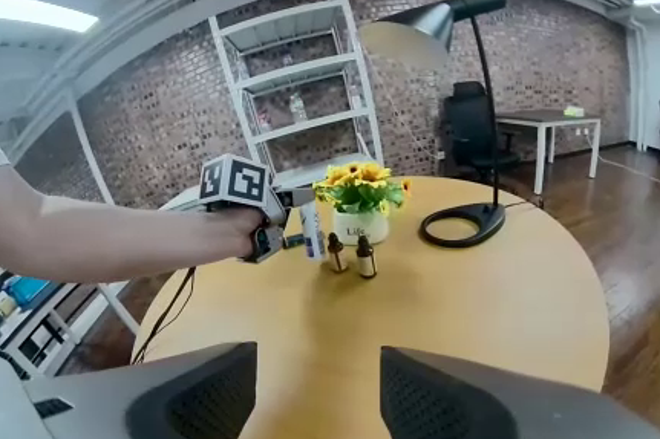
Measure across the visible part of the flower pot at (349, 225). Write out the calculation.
True size ≈ 11.9 cm
Edge pixels: (334, 228), (388, 228)
Size in the image = 388 - 334 = 54 px
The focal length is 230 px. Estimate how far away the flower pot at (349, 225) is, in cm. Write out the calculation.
Depth = focal length · true size / size in the image = 230 · 11.9 / 54 = 50.7 cm
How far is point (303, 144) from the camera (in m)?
2.343
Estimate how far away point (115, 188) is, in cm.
241.5
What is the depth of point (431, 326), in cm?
29.0
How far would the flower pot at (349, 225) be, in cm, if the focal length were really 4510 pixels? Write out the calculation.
Depth = focal length · true size / size in the image = 4510 · 11.9 / 54 = 993.9 cm
